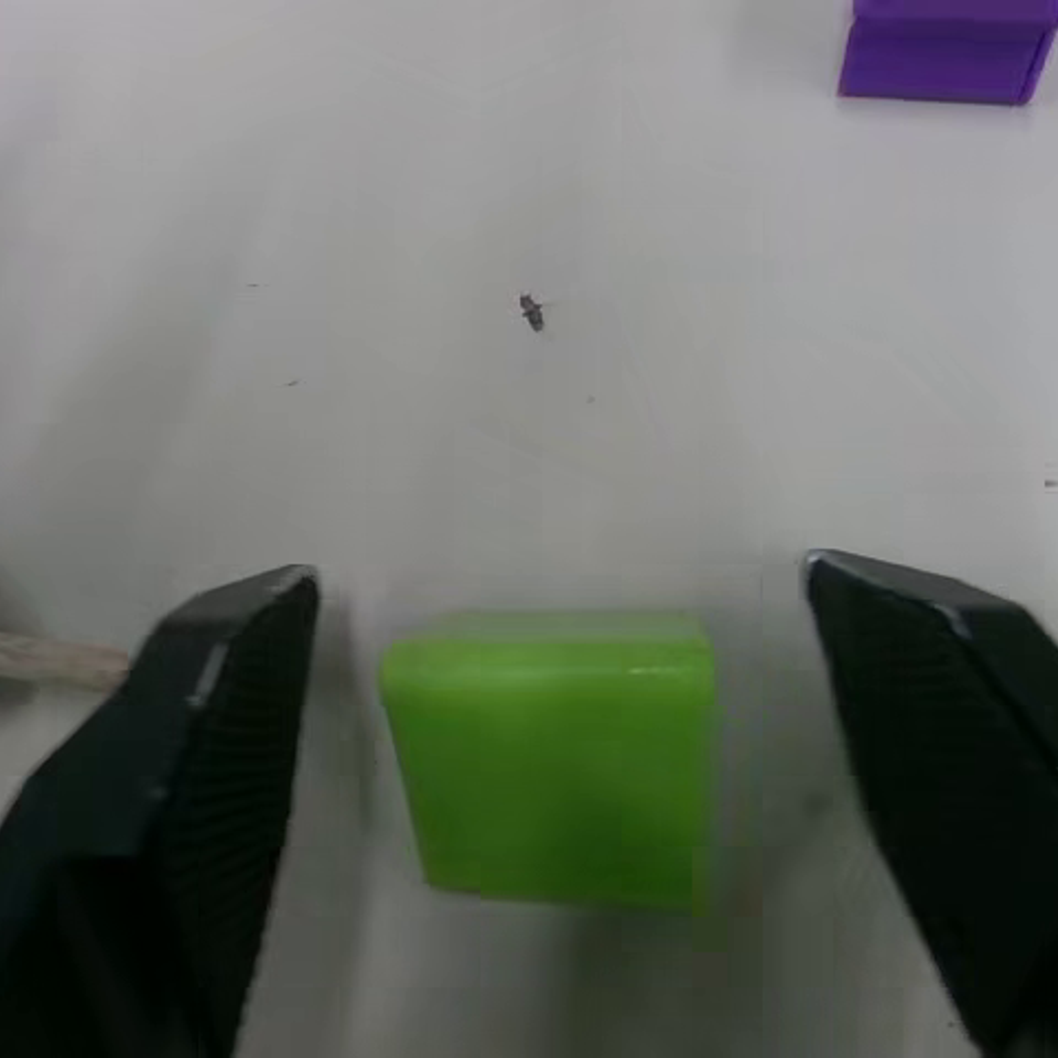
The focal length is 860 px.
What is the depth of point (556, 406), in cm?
11.7
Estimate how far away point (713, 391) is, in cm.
11.4
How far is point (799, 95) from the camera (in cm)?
13.7
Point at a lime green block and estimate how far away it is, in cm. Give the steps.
Position in the image: (554, 752)
Opposite edges: (400, 762), (713, 762)
Size in the image = 713 − 400 = 313 px
Real size ≈ 3.0 cm
Depth = focal length × real size ÷ size in the image = 860 × 3.0 ÷ 313 = 8.2 cm
